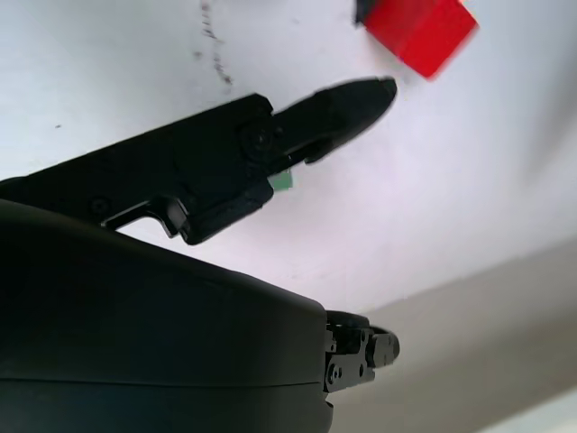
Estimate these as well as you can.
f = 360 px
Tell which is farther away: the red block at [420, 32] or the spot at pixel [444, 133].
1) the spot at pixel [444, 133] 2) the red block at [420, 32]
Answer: 1
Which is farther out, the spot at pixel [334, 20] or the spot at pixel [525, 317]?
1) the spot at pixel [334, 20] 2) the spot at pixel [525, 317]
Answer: 2
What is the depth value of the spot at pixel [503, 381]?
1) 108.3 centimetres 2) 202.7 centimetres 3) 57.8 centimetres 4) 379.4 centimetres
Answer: 3
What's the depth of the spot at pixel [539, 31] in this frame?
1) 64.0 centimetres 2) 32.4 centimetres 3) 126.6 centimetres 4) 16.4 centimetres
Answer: 2
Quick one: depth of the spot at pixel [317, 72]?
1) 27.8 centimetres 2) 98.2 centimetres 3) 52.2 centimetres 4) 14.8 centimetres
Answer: 1
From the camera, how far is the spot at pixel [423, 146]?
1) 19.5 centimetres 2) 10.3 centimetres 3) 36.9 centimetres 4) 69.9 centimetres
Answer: 3
